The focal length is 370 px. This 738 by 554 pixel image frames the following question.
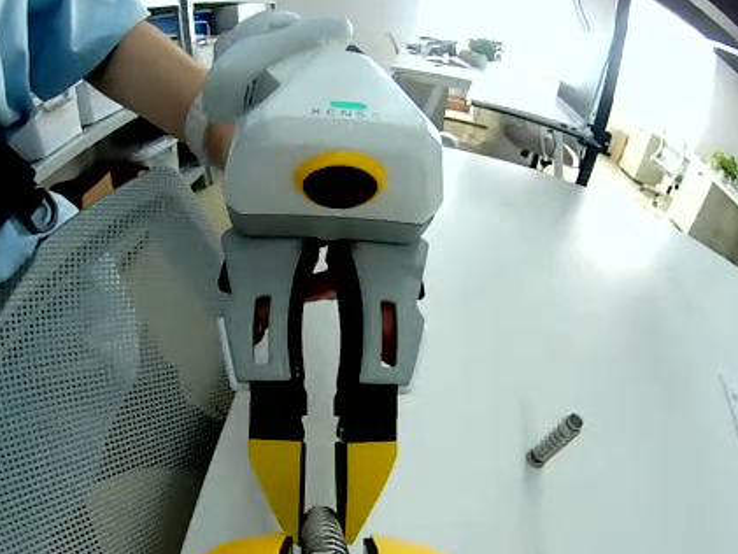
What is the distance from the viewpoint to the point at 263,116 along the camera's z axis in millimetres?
93

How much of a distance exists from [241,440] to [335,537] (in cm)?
13.3

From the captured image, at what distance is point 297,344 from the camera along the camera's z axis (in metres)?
0.143

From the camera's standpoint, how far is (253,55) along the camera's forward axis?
0.331ft

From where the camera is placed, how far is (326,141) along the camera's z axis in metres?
0.096

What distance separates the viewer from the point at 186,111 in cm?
19.5

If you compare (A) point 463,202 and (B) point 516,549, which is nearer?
(B) point 516,549

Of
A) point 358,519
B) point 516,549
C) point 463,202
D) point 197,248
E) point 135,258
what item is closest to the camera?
point 358,519

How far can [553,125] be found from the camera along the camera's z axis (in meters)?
0.711

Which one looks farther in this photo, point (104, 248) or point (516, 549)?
point (104, 248)

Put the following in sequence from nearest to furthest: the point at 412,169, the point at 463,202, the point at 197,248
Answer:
1. the point at 412,169
2. the point at 197,248
3. the point at 463,202

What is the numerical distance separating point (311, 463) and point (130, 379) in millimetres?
142

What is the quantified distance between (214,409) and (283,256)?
190 mm

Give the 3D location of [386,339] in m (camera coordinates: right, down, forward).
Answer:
(0.007, 0.024, 0.146)

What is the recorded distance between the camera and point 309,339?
295 mm

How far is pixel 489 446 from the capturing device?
0.237 metres

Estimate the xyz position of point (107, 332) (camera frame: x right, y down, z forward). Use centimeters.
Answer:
(-17.6, 2.9, 20.6)

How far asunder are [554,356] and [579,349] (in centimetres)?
3.7

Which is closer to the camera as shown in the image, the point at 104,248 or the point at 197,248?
the point at 104,248

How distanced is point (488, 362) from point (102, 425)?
300 millimetres

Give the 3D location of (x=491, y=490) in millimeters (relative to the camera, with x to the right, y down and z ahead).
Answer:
(88, 137, 212)

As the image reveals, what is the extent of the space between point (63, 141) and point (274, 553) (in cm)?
164.4

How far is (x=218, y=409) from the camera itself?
0.271 m
